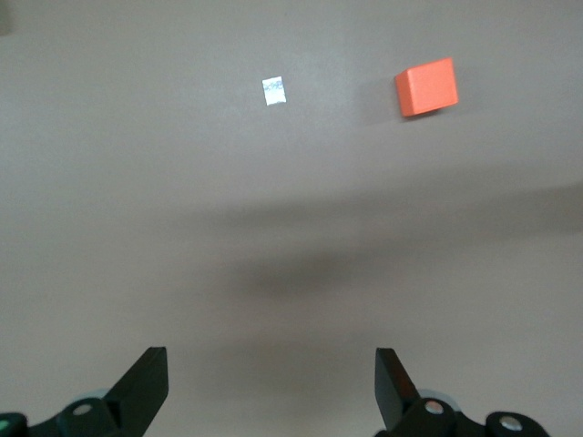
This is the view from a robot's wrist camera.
**Of the spot at pixel column 332, row 34 and the spot at pixel column 556, row 334, which sits deeper in the scene?**
The spot at pixel column 556, row 334

**Find the depth of the spot at pixel column 263, row 119.**
~43.8 centimetres

**Along the viewing direction, how far away is the spot at pixel column 390, row 199?**
~46.0 centimetres

**What is the distance between the camera and the spot at pixel column 213, row 223?**
~46.7 centimetres

**Give me the range from the camera to the spot at pixel column 141, row 55.**
~42.2 centimetres

**distance the spot at pixel column 556, row 334 and the spot at pixel column 263, row 119**
~50.8 centimetres

**Is distance camera to the spot at pixel column 508, row 16 smaller than 25 centimetres?**
No

